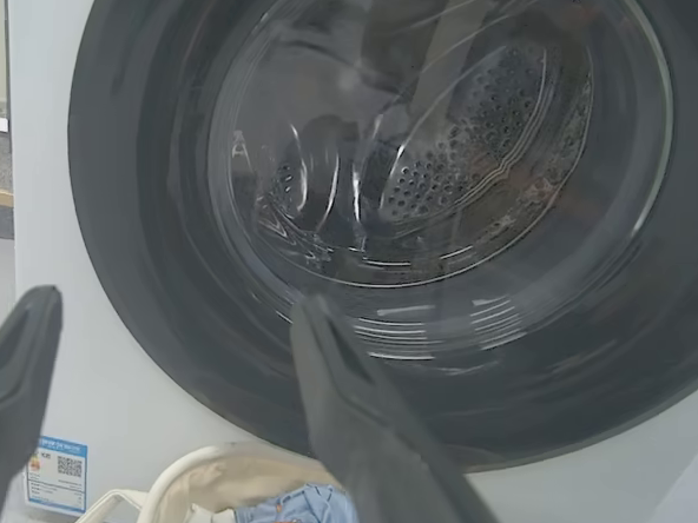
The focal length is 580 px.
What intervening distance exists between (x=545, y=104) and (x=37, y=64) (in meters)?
0.341

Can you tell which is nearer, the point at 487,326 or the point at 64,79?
the point at 64,79

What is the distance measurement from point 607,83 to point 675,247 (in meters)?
0.113

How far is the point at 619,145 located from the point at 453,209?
11.1 centimetres

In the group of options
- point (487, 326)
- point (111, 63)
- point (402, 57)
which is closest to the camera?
point (111, 63)

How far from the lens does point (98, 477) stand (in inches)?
20.52

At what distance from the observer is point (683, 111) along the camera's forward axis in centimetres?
39.0

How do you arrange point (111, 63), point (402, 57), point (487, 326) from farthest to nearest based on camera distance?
point (487, 326) → point (402, 57) → point (111, 63)

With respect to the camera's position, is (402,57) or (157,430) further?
(157,430)

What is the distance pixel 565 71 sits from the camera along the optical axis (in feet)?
1.359

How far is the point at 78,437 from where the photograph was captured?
497 mm

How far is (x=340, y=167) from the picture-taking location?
43.4 centimetres

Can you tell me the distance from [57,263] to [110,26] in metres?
0.192

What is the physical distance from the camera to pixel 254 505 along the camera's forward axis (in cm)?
49.5

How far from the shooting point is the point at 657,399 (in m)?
0.452

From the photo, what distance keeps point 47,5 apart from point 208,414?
13.54 inches

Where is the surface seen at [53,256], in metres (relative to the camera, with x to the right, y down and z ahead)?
(-0.223, -0.003, 0.406)

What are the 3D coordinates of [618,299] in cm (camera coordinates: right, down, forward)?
(17.4, 2.5, 44.2)

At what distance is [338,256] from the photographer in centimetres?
46.4

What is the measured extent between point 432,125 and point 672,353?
21.8 cm

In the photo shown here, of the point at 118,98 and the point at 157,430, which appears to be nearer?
the point at 118,98

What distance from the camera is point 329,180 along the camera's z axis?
43.6 centimetres

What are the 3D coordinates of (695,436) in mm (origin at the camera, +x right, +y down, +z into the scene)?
(264, 137, 533)
